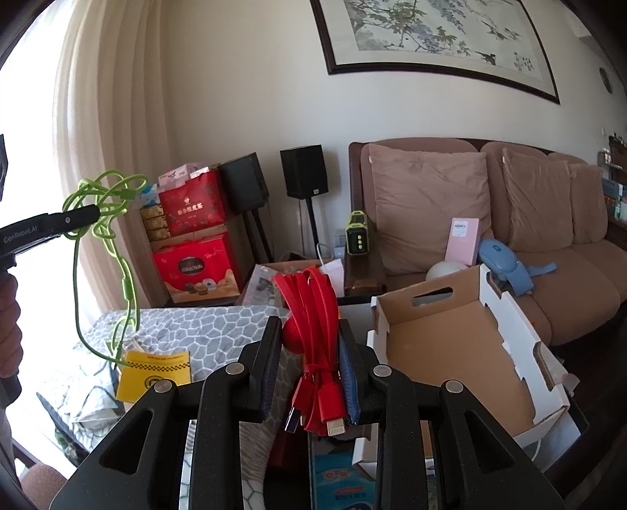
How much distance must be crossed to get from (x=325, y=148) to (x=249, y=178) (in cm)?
44.3

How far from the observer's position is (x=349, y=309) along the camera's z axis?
1.187 ft

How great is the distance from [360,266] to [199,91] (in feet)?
4.212

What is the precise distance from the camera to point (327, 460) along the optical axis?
18.7cm

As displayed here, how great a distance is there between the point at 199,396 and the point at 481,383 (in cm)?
28.3

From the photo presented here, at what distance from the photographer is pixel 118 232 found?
69.3 centimetres

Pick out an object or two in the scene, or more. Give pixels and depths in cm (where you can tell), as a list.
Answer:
- cardboard box [450, 333]: 28.7 cm
- yellow booklet [154, 372]: 32.5 cm
- bundled red flat cable [313, 313]

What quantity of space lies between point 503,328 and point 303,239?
1116mm

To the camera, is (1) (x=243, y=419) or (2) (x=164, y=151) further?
(2) (x=164, y=151)

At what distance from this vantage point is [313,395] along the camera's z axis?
0.304 feet

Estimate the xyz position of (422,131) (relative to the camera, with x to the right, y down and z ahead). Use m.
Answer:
(0.590, -0.662, 1.006)

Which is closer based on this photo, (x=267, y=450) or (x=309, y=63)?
(x=267, y=450)

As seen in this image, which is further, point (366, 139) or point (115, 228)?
point (366, 139)

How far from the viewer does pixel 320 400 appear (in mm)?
84

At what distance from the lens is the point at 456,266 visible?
0.648 m

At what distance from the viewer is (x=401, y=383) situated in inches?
2.73

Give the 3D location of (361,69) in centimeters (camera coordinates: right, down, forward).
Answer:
(27.1, -95.8, 90.8)

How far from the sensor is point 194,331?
1.445 ft
